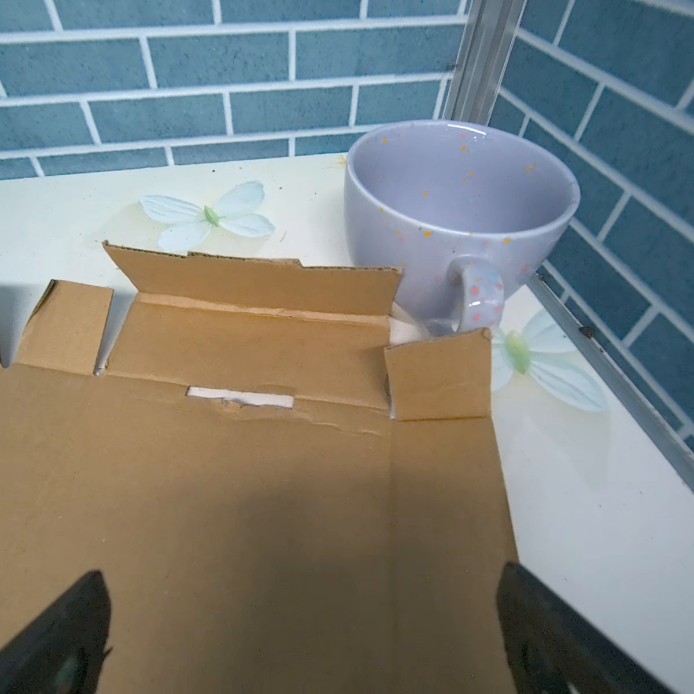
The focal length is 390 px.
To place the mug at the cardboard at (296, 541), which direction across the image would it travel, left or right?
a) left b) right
a

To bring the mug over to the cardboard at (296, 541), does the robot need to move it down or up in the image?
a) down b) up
a

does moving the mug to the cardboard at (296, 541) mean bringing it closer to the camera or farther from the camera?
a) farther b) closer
b

